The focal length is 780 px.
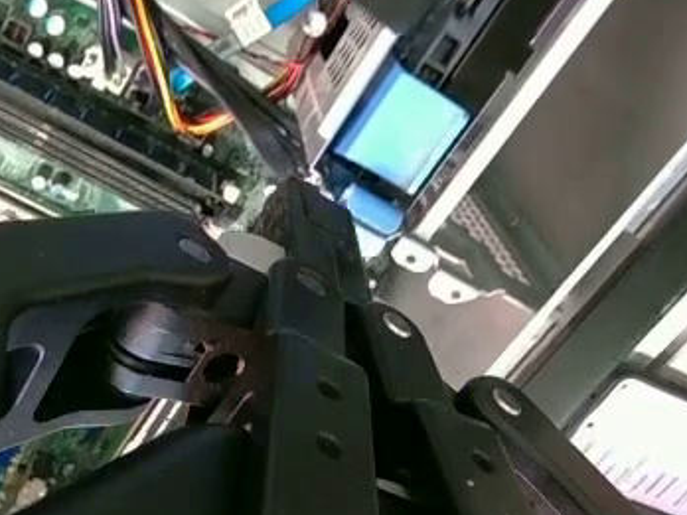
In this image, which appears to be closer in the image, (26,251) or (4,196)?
(26,251)

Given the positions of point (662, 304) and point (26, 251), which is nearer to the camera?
point (26, 251)

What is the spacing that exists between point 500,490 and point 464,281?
145 mm

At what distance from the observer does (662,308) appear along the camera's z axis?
22.5cm

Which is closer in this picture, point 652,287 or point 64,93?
point 652,287

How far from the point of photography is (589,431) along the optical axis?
1.499ft

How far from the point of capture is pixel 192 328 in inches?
4.43

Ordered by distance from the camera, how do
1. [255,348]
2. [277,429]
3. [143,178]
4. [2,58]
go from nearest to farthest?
[277,429] < [255,348] < [2,58] < [143,178]

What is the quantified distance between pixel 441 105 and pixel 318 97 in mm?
52

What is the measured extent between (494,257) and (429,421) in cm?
17.3

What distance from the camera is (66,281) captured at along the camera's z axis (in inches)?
3.55

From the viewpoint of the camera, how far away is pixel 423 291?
1.139 feet

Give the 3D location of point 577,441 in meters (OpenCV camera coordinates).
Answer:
(0.131, 0.104, 0.457)

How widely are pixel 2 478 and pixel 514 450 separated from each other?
367 mm

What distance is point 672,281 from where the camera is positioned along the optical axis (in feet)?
0.73

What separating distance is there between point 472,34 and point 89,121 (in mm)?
178

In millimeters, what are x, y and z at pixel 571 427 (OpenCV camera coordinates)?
(128, 96, 456)

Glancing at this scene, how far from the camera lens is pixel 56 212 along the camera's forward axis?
13.94 inches

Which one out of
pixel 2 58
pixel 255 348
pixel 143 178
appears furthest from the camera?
pixel 143 178

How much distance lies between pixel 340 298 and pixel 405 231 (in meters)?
0.10

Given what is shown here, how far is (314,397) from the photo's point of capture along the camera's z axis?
0.09 meters

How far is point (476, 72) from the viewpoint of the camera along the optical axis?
212 millimetres

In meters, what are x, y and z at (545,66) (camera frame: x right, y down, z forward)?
(0.052, -0.049, 0.211)
